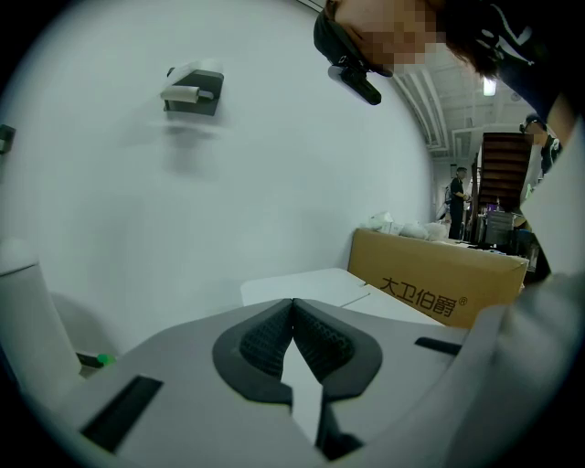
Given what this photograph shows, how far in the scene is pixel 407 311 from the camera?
27.8cm

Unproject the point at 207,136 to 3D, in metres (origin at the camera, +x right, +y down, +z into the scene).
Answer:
(-0.274, -0.310, 0.354)

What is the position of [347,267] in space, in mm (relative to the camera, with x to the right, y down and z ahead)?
(333, 215, 789)

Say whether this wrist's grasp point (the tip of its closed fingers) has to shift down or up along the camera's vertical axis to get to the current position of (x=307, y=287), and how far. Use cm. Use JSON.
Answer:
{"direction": "down", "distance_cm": 11.2}

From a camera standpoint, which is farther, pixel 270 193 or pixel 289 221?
pixel 289 221

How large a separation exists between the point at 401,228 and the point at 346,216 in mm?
289

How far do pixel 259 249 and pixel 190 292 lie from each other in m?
0.300

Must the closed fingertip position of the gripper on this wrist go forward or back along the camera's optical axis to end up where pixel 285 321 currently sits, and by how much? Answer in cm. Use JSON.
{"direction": "back", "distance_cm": 2.1}

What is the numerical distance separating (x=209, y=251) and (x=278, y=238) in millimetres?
254

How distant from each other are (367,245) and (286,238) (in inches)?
17.58

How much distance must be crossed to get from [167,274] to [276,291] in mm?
371

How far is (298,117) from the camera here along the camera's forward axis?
48.2 centimetres

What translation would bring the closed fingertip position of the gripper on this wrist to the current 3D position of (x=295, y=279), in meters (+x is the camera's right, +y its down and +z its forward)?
(0.002, 0.101, 0.326)

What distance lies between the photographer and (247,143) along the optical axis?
0.418 m

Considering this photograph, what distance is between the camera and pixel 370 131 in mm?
711

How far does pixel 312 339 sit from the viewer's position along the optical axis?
74 millimetres

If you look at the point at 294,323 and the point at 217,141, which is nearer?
the point at 294,323

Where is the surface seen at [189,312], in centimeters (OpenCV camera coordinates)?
(-38.4, 30.1, 40.3)

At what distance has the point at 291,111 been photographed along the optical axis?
1.514ft

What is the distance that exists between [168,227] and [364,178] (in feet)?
3.099

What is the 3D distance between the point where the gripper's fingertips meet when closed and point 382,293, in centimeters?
40.3

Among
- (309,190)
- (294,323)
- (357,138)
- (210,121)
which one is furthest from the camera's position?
(357,138)

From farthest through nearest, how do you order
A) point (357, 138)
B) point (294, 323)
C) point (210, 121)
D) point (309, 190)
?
point (357, 138) > point (309, 190) > point (210, 121) > point (294, 323)

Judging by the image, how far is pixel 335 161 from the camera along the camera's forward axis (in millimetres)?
611

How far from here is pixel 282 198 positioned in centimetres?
51.9

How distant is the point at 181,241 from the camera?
373mm
